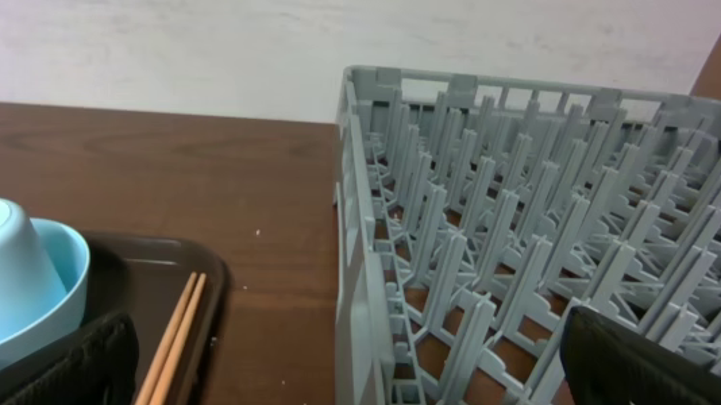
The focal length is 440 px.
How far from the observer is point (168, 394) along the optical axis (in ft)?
0.810

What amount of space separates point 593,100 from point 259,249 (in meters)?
0.421

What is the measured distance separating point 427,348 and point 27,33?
59.0 cm

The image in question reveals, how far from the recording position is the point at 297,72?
1.863ft

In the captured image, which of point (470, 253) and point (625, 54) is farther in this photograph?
point (625, 54)

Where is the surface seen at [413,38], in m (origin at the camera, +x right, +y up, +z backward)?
(0.068, 0.210, -0.557)

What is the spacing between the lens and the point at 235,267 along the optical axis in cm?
35.1

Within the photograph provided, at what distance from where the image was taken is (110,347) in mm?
83

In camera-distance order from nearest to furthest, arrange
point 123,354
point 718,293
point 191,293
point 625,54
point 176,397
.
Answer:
point 123,354
point 176,397
point 191,293
point 718,293
point 625,54

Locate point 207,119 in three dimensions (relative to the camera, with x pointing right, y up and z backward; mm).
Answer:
(-208, 113, -579)

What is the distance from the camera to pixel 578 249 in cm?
42.1

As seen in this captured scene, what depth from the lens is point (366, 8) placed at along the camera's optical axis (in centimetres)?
53.4

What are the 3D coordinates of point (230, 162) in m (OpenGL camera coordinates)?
(-0.148, 0.045, -0.489)

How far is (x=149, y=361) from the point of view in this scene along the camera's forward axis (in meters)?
0.270

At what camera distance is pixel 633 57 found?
1.956 feet

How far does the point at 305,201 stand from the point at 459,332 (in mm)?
235

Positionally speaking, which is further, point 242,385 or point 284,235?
point 284,235

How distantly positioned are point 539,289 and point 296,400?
212mm

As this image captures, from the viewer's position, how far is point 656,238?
1.428 ft

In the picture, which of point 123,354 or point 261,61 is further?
point 261,61

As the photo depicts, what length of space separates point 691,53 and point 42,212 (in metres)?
0.792

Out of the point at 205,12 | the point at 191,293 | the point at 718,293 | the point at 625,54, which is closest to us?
the point at 191,293

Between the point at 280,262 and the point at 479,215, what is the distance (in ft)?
0.600
